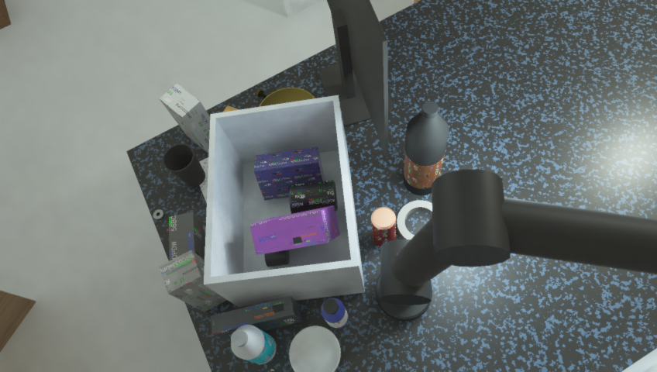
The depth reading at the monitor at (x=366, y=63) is 0.93 meters.
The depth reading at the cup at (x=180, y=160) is 1.19 meters.
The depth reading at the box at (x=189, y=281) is 0.89 meters.
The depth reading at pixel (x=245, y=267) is 1.09 meters.
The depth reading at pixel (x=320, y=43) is 2.37 meters.
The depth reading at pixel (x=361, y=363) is 0.97 meters.
